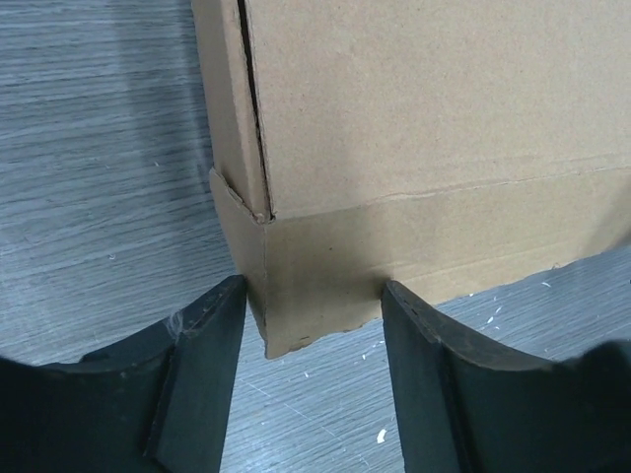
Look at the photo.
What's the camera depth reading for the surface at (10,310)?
About 14.8 cm.
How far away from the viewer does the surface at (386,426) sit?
About 23.2 cm.
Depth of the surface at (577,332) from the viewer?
About 28.8 cm.
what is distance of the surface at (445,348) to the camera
About 8.1 cm.
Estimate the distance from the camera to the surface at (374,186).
About 12.5 cm.
